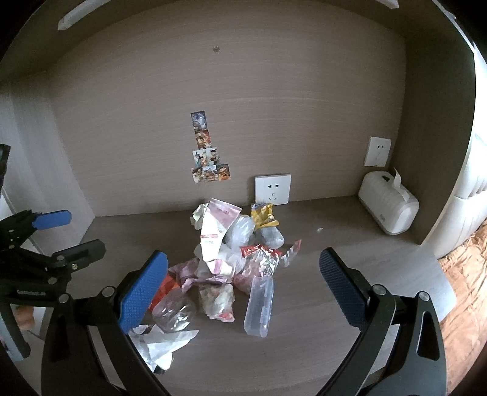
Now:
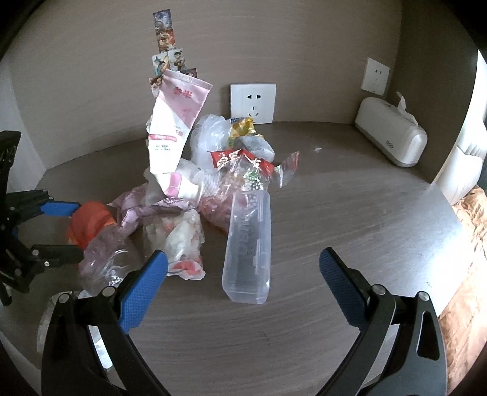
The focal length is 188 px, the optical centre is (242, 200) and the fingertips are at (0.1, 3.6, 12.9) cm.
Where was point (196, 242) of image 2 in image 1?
[230, 302]
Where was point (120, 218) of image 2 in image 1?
[179, 281]
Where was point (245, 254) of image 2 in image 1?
[257, 311]
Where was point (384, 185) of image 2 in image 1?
[371, 255]
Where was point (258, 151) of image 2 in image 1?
[272, 242]
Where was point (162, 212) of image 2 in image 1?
[209, 282]
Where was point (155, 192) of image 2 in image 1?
[205, 269]
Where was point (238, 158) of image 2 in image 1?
[258, 251]
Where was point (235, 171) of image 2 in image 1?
[255, 258]
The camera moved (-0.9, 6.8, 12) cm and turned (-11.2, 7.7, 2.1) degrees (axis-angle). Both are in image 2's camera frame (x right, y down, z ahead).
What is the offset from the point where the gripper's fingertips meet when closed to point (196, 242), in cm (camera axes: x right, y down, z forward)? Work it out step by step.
Match in image 1: (230, 302)
Lens distortion: too large to triangulate
Estimated depth ≈ 15.0 cm
Right of the camera ≈ -3.8 cm
Down from the camera ≈ 3.5 cm
From the fingertips = (right, down, depth) − fingertips = (-3.8, 3.5, 15.0) − (0.1, 3.6, 12.9) = (-3.9, -0.1, 2.1) cm
Is that point where the fingertips would close? no
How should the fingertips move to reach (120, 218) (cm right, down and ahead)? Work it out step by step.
Match in image 1: (179, 281)
Lens distortion: too large to triangulate
Estimated depth ≈ 17.7 cm
Right of the camera ≈ -13.7 cm
Down from the camera ≈ 2.0 cm
From the fingertips = (right, down, depth) − fingertips = (-13.7, 2.0, 17.7) − (0.1, 3.6, 12.9) = (-13.8, -1.6, 4.8) cm
Is that point where the fingertips would close? no
